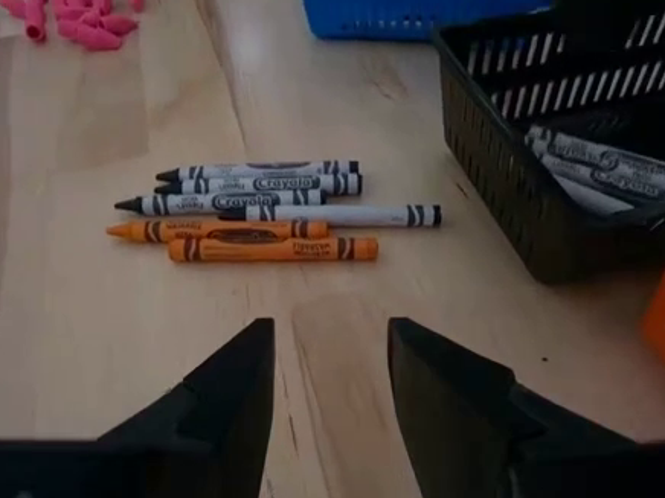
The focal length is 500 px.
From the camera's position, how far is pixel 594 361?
6.78 inches

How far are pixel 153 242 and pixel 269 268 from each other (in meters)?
0.052

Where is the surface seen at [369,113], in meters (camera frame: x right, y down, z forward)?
(0.019, -0.070, 0.257)

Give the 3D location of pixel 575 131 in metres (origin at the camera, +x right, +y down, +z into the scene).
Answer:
(0.114, -0.055, 0.241)

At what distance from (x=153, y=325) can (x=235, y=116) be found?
0.126 metres

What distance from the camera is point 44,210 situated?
0.215m

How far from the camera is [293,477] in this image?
0.483 ft

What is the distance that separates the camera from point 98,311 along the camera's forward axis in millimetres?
182

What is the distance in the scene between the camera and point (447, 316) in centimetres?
18.3

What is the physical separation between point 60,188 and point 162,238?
0.068 metres

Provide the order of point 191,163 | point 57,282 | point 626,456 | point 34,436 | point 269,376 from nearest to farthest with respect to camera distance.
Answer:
1. point 626,456
2. point 269,376
3. point 34,436
4. point 57,282
5. point 191,163

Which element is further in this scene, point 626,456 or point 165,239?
point 165,239

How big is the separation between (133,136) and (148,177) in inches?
1.34

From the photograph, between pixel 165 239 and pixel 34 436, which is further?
pixel 165 239

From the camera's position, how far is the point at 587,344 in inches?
6.94

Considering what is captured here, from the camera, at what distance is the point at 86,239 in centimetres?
20.4

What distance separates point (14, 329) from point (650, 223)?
0.713ft

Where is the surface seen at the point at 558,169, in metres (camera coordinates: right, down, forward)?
(0.095, -0.033, 0.215)

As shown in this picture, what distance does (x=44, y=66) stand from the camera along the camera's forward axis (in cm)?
28.8

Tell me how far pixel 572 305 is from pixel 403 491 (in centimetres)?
9.3

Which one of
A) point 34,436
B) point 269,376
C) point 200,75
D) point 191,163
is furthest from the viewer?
point 200,75

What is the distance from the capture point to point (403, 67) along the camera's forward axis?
28.3cm

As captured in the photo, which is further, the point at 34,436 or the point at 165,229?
the point at 165,229
